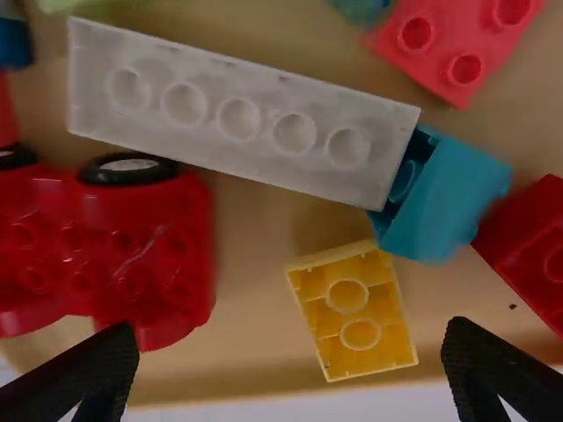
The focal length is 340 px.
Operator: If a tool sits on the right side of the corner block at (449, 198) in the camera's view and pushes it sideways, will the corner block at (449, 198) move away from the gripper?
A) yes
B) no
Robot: B
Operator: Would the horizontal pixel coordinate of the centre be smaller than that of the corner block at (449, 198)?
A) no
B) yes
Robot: B
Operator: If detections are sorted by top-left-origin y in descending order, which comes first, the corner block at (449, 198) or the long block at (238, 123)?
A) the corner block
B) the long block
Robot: A
